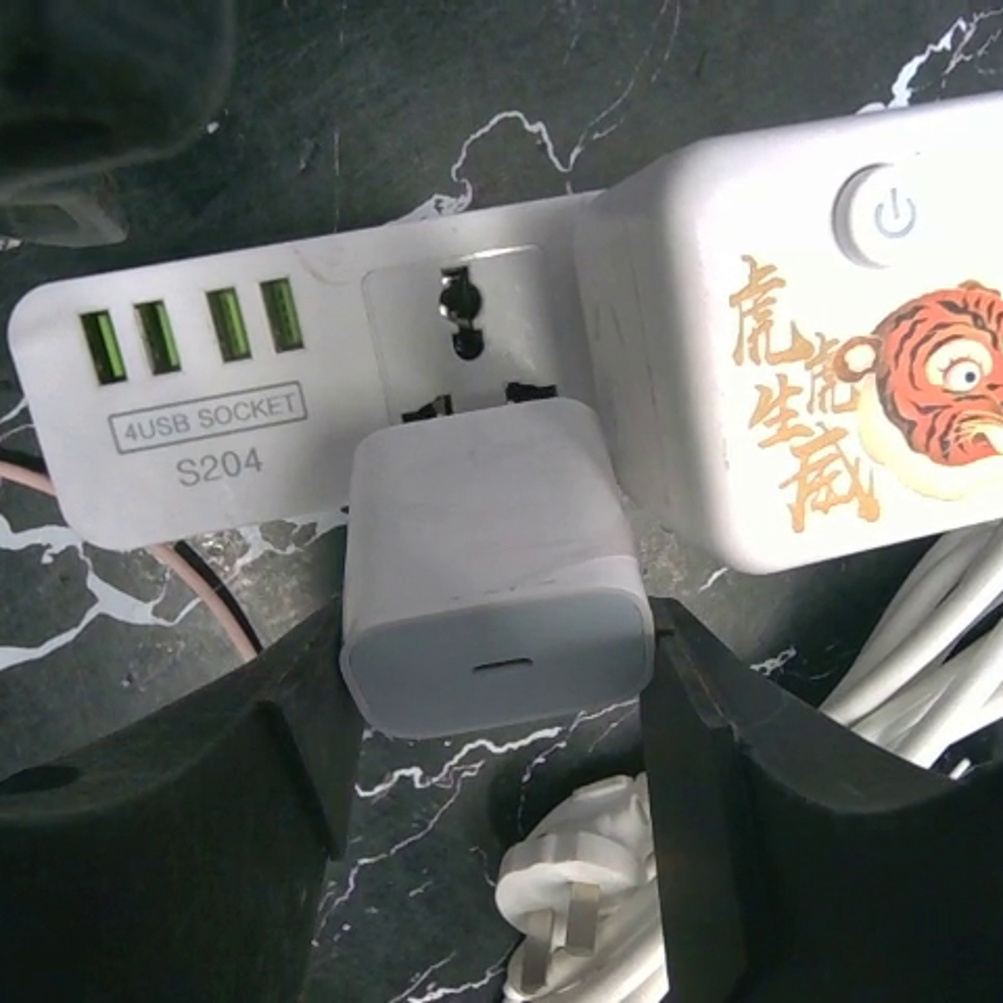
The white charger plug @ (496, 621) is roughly 3.9 cm across.
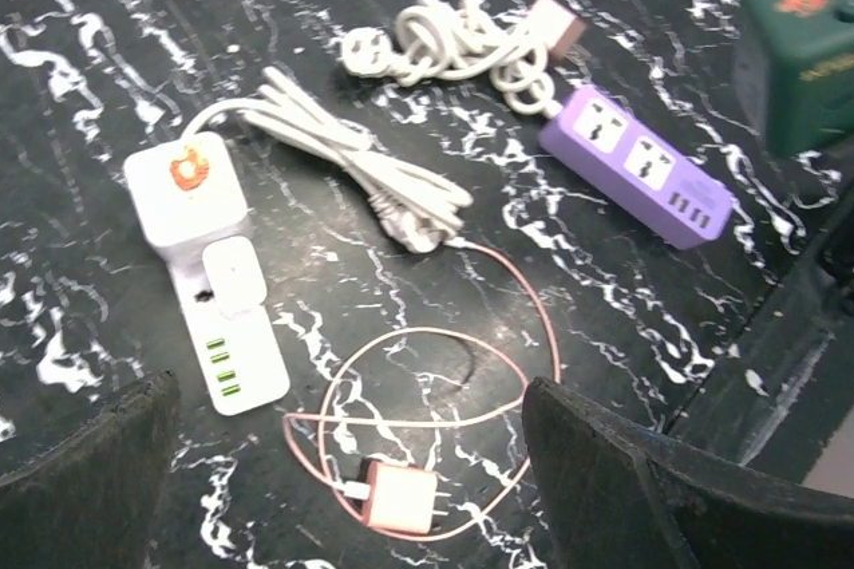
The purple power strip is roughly 5.8 cm across.
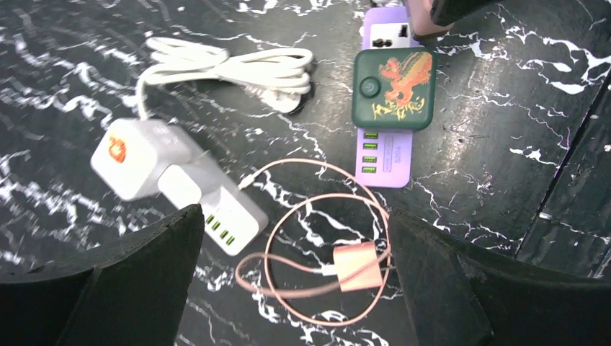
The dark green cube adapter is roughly 5.5 cm across.
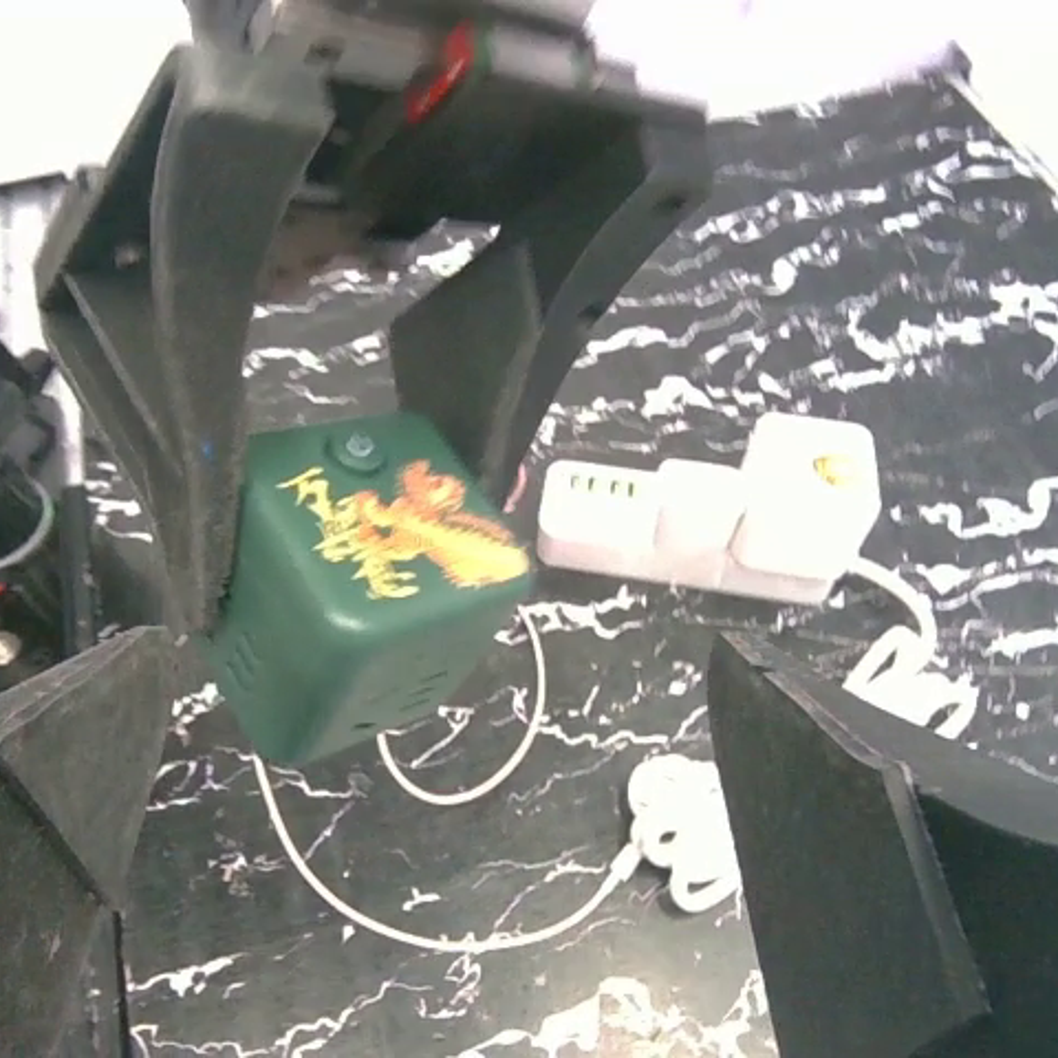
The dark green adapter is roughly 6.7 cm across.
